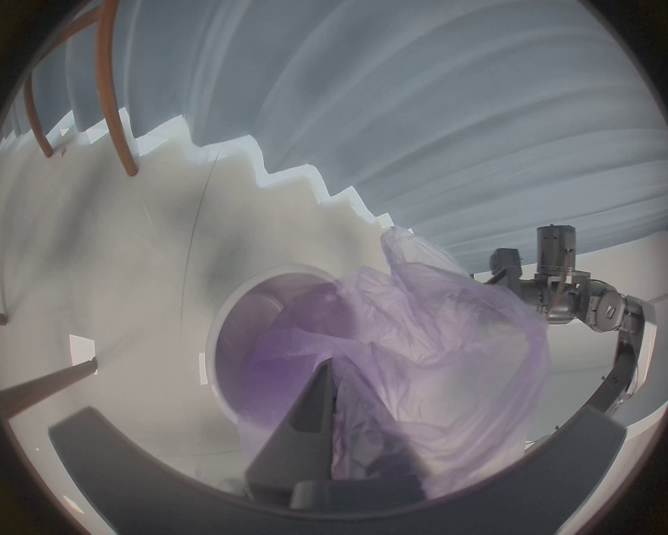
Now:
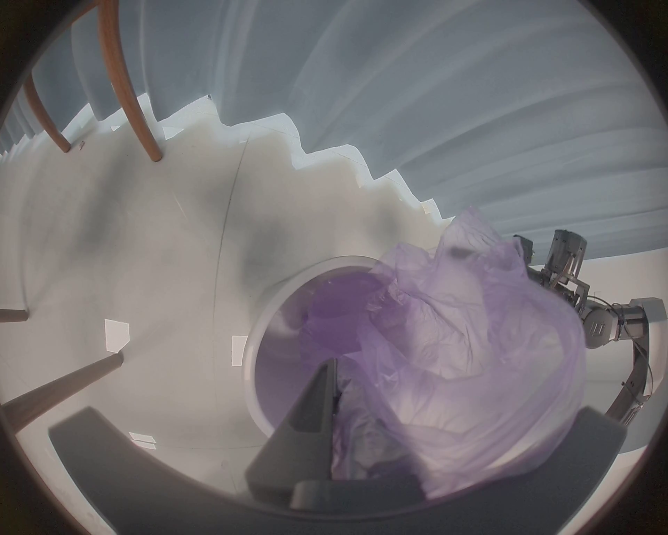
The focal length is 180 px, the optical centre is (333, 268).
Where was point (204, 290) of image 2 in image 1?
[172, 300]
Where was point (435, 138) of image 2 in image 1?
[383, 160]
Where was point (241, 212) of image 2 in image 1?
[207, 228]
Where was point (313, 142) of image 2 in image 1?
[275, 163]
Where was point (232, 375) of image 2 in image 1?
[200, 381]
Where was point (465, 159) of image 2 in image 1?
[415, 177]
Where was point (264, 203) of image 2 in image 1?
[229, 219]
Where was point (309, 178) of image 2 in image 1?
[270, 196]
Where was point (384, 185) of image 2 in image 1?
[341, 201]
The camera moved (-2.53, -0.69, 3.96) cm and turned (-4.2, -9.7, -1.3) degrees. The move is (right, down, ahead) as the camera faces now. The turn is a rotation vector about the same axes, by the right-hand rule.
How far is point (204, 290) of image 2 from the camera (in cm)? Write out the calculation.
Same point in image 1: (172, 300)
Lens distortion: too large to triangulate
Depth: about 27.9 cm
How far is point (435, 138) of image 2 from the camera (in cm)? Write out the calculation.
Same point in image 1: (383, 160)
Lens distortion: too large to triangulate
Depth: about 28.8 cm
